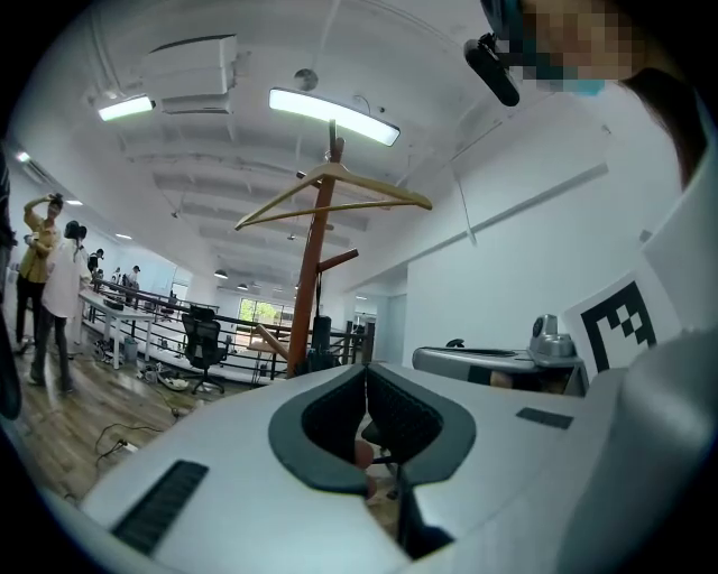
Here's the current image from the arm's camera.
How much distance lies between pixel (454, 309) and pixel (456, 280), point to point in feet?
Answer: 0.9 feet
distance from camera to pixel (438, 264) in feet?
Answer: 6.0 feet
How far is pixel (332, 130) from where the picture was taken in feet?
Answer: 1.1 feet
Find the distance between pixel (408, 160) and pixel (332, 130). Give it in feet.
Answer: 7.5 feet
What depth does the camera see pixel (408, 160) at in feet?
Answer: 6.7 feet
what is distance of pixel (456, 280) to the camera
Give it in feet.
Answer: 5.1 feet
